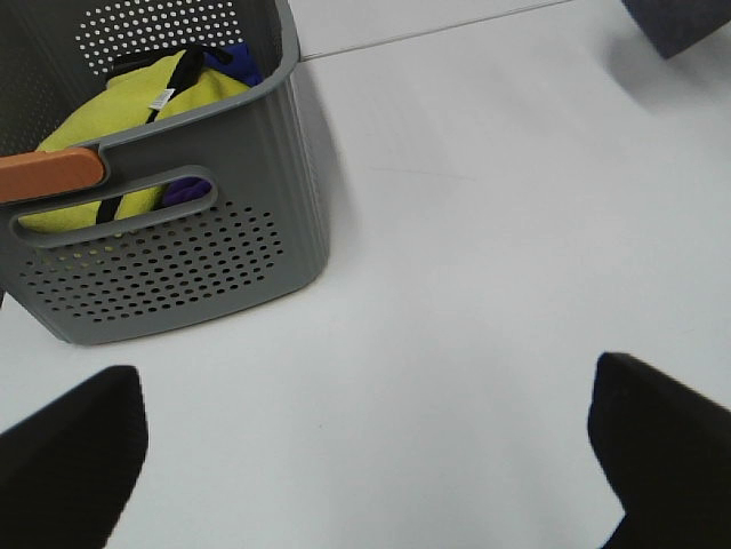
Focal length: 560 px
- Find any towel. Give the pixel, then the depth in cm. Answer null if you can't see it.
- (117, 112), 43.7 centimetres
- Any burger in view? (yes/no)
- no
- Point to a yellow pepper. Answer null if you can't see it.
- null
